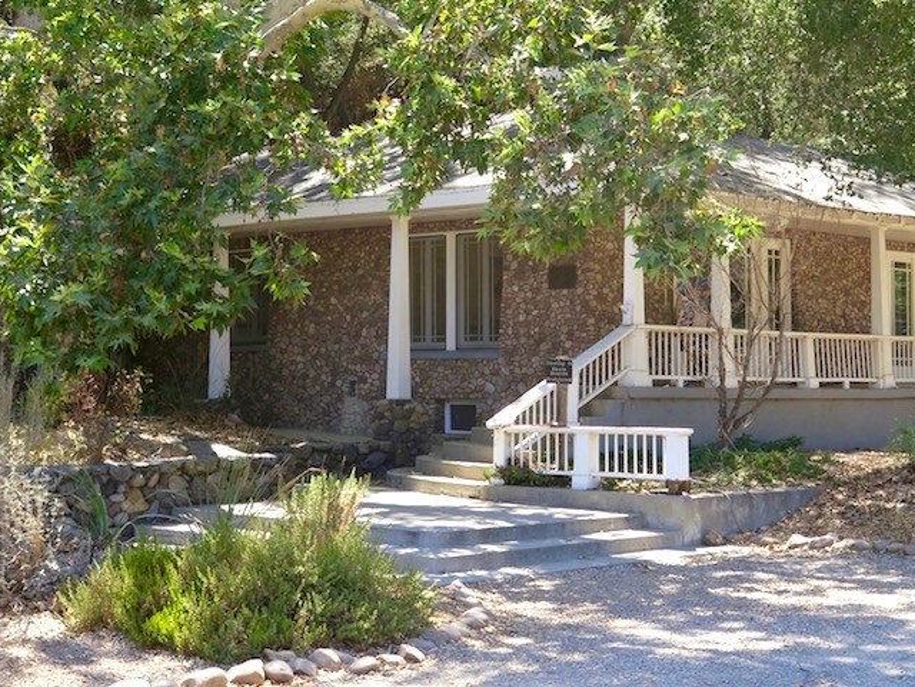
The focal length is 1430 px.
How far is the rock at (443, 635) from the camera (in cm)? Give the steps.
Edges: (420, 637), (461, 635)
Physical span ~ 25.3 cm
Apparent span = sqrt((461 - 420)**2 + (637 - 635)**2) = 41 px
Distance from the camera = focal length * physical span / apparent span = 1430 * 25.3 / 41 = 882.4 cm
